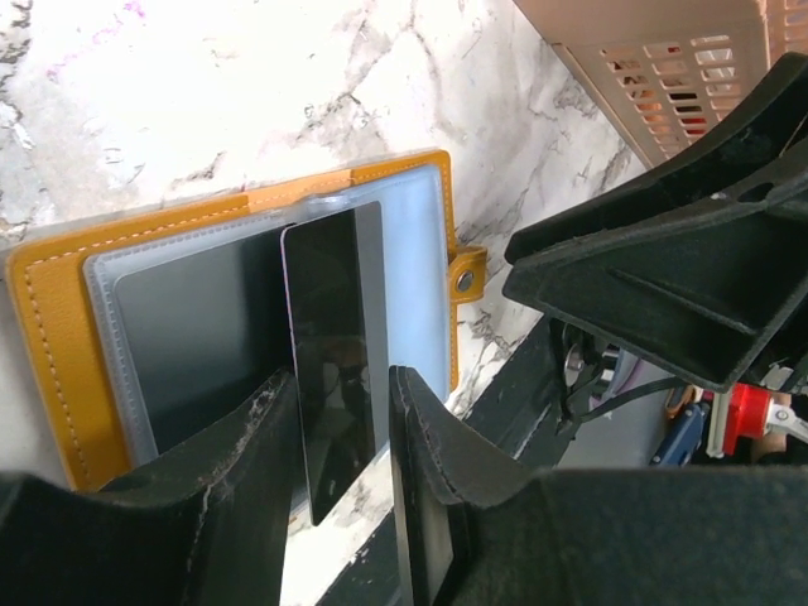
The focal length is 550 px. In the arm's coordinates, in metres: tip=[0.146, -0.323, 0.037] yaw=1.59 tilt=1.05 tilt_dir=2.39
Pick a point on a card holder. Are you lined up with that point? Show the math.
Card holder: at (51, 264)
Going straight down, the gripper lands at: (309, 368)
Offset right in the picture: about -0.062 m
Offset up in the picture: about 0.035 m
Picture right, in the arm's axes = (cos(yaw), sin(yaw)) = (cos(1.59), sin(1.59)) = (-0.019, 1.000)
Picture up, in the arm's axes = (-sin(yaw), cos(yaw)) = (-1.000, -0.019)
Move = offset right * picture right + offset up * picture up = -0.062 * (-0.019, 1.000) + 0.035 * (-1.000, -0.019) = (-0.034, -0.063) m
New position = tip + move = (0.146, -0.323) + (-0.034, -0.063) = (0.112, -0.386) m
Distance to move = sqrt((-0.034)^2 + (-0.063)^2) = 0.072 m
Lined up (within 0.02 m)? 0.072 >= 0.02, so no
